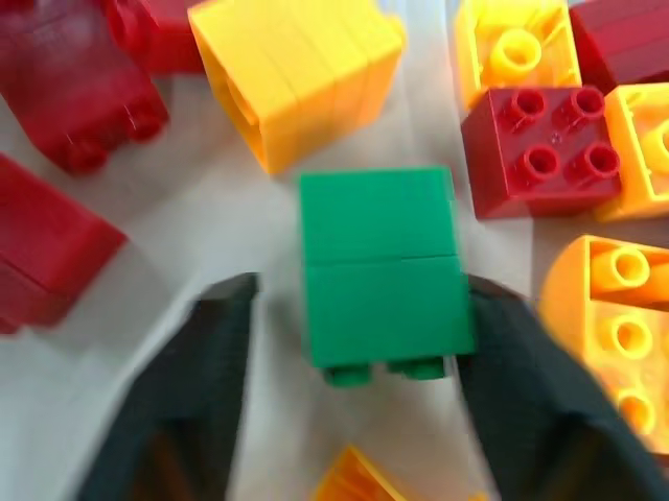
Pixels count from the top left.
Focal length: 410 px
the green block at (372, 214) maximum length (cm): 3.2
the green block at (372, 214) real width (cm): 1.9
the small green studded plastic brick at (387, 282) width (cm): 3.2
